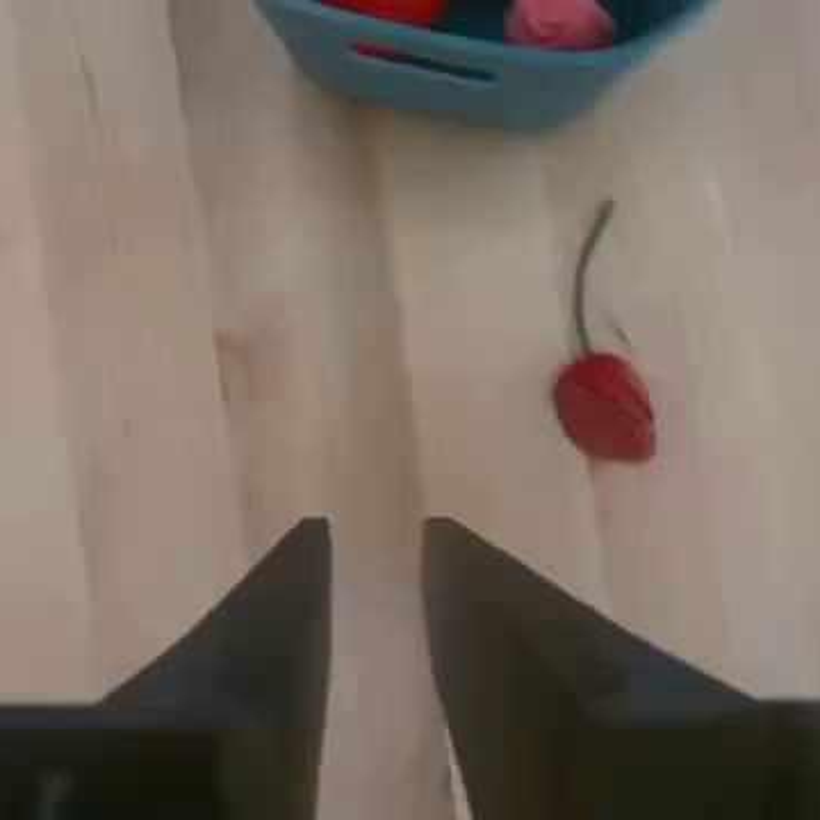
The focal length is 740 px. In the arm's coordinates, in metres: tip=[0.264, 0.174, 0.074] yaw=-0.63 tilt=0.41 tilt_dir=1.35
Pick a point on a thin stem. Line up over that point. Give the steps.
Thin stem: at (607, 206)
Going straight down, the gripper lands at: (414, 488)
Error right in the picture: about 0.049 m
Error up in the picture: about 0.074 m
Picture right, in the arm's axes = (cos(yaw), sin(yaw)) = (cos(-0.63), sin(-0.63)) = (0.808, -0.589)
Picture up, in the arm's axes = (-sin(yaw), cos(yaw)) = (0.589, 0.808)
Move = error right * picture right + error up * picture up = 0.049 * (0.808, -0.589) + 0.074 * (0.589, 0.808) = (0.083, 0.031) m
Target = tip + move = (0.264, 0.174) + (0.083, 0.031) = (0.347, 0.205) m
Length of the move = sqrt(0.083^2 + 0.031^2) = 0.089 m
Lined up before moving (within 0.02 m)? 0.089 >= 0.02, so no
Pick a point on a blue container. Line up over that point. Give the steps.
Blue container: at (454, 76)
Going straight down, the gripper lands at: (414, 488)
Error right in the picture: about 0.009 m
Error up in the picture: about 0.092 m
Picture right, in the arm's axes = (cos(yaw), sin(yaw)) = (cos(-0.63), sin(-0.63)) = (0.808, -0.589)
Picture up, in the arm's axes = (-sin(yaw), cos(yaw)) = (0.589, 0.808)
Move = error right * picture right + error up * picture up = 0.009 * (0.808, -0.589) + 0.092 * (0.589, 0.808) = (0.061, 0.069) m
Target = tip + move = (0.264, 0.174) + (0.061, 0.069) = (0.325, 0.243) m
Length of the move = sqrt(0.061^2 + 0.069^2) = 0.092 m
Lined up before moving (within 0.02 m)? 0.092 >= 0.02, so no
